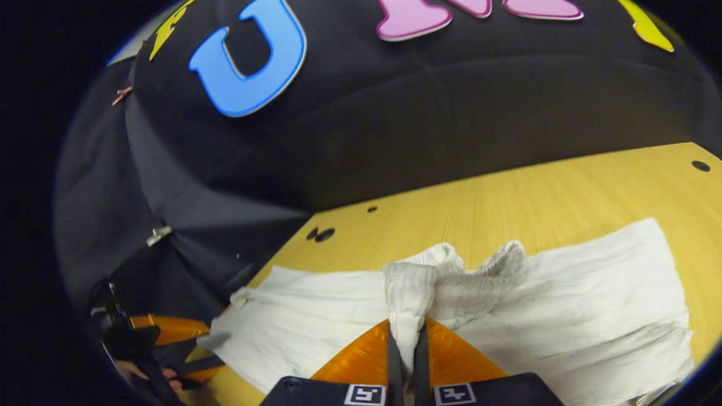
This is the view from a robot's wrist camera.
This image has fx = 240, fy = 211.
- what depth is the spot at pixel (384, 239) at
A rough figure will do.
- Maybe 40 cm.
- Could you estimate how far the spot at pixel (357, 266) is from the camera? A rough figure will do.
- Looks like 36 cm.
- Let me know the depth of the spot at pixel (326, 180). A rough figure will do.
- 59 cm from the camera.
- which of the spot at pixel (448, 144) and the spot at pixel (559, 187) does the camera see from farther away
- The spot at pixel (448, 144) is further away.
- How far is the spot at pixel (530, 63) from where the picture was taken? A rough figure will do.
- 26 cm or so.
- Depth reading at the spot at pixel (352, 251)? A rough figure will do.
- Depth: 41 cm.
